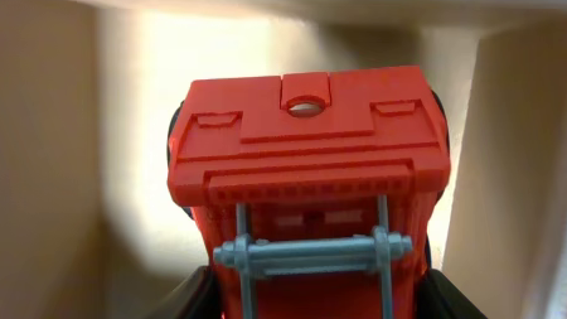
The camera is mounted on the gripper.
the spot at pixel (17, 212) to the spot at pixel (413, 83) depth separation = 0.081 meters.
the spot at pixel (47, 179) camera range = 0.180 meters.
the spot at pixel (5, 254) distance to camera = 0.161 meters.
